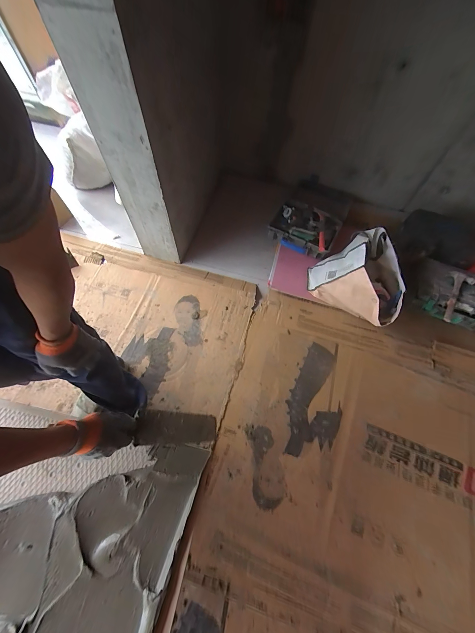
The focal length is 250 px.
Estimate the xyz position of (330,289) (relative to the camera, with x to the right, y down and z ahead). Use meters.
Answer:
(0.422, -0.124, 1.129)

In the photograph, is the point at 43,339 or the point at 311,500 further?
the point at 311,500

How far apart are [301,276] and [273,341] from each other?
0.38 meters

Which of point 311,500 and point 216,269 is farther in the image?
point 216,269

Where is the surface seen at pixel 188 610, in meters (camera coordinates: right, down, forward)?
(-0.152, 0.906, 0.770)

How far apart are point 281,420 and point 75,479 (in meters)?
0.69

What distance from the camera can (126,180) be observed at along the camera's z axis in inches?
38.50

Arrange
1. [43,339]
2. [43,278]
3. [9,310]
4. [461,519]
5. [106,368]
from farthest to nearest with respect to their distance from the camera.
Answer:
[461,519] → [106,368] → [43,339] → [9,310] → [43,278]

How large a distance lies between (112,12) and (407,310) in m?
1.45

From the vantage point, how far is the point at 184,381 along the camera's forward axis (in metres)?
1.03

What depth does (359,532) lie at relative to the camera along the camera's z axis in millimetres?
845

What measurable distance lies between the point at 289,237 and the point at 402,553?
1.31m

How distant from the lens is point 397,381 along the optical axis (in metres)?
1.08

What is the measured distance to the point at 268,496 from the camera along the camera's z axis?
86.5 centimetres

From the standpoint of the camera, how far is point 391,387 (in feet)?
3.52

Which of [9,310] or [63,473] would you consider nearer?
[9,310]

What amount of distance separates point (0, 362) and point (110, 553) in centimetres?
46.7

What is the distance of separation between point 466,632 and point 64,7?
202.4cm

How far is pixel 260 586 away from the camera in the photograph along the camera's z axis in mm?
777

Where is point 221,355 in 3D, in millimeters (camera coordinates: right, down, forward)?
(-69, 173, 1099)

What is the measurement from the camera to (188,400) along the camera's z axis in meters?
0.99

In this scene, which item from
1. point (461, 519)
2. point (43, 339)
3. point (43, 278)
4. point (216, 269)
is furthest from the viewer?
point (216, 269)

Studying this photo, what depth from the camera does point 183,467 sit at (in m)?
0.56
